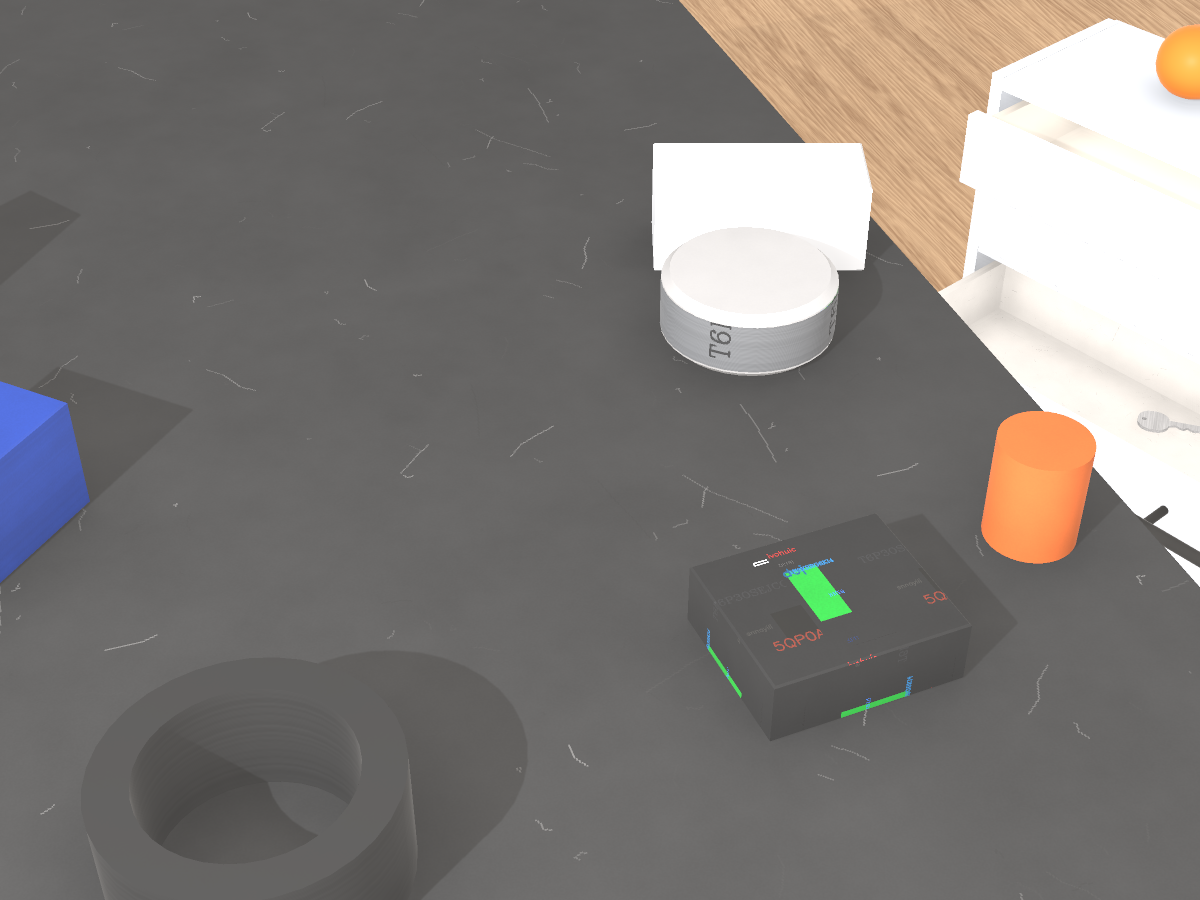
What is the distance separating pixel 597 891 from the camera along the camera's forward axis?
61.5 cm

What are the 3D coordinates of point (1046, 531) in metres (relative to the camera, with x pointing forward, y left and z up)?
(0.735, -0.182, -0.033)

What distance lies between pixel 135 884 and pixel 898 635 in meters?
0.29

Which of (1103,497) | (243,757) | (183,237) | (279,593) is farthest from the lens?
(183,237)

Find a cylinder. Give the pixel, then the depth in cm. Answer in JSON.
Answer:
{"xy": [1037, 486], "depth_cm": 72.1}

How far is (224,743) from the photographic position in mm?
636

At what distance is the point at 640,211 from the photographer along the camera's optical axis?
3.176 ft

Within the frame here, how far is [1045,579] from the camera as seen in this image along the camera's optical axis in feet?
2.42

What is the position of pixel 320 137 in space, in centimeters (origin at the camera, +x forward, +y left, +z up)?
(103.3, 16.0, 17.9)

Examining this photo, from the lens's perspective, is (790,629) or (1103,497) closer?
(790,629)

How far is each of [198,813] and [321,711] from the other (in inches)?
2.53

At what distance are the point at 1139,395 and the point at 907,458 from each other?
0.90 m

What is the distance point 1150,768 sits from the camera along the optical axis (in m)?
0.66

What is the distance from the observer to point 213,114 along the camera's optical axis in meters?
1.05

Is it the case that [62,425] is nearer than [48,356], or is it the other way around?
[62,425]

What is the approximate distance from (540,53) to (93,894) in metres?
0.66

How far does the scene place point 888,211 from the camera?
7.336 feet

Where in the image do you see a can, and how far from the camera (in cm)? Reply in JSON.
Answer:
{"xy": [748, 301], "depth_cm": 83.6}

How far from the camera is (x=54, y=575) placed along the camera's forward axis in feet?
2.43
